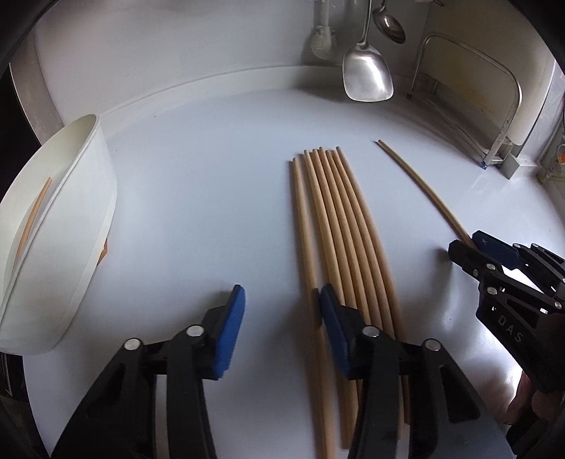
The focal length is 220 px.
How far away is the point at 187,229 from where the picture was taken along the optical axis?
15.4 cm

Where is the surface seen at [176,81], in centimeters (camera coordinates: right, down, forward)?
(-16.7, -24.4, 24.8)

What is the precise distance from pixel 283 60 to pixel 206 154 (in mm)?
224

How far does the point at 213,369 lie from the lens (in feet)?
0.209

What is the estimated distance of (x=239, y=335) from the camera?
115 millimetres

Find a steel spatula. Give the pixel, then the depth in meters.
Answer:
[367, 73], 0.228 meters

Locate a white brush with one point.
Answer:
(323, 38)

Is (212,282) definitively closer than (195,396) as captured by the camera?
No

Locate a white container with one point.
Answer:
(71, 211)

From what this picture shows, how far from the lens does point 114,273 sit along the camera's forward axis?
133 mm

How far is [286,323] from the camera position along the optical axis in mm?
119

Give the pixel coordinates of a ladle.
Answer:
[390,26]

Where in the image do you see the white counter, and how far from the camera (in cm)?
(211, 211), 16.3 cm

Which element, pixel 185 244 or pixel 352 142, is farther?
pixel 352 142

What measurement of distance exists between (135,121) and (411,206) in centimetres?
41.0

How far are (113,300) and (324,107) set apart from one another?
323mm

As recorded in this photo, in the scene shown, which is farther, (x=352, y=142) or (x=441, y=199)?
(x=352, y=142)

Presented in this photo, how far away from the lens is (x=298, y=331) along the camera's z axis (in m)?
0.117

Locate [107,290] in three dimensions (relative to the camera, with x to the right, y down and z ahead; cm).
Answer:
(-13.6, 4.3, 12.5)

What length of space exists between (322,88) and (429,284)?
0.337 meters

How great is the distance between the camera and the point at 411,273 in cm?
13.3

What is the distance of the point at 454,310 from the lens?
0.115 metres
